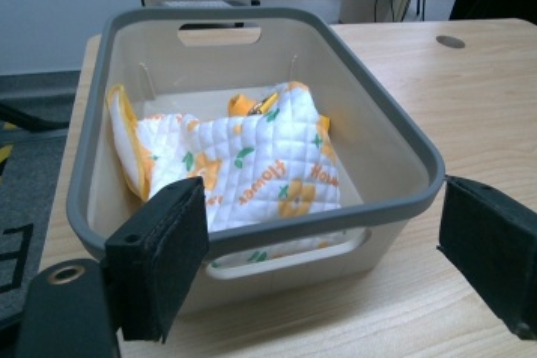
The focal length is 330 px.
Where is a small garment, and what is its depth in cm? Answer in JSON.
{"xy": [260, 154], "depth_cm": 18.5}
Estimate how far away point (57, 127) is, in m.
1.150
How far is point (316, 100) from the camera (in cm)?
34.4
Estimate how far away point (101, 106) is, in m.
0.200
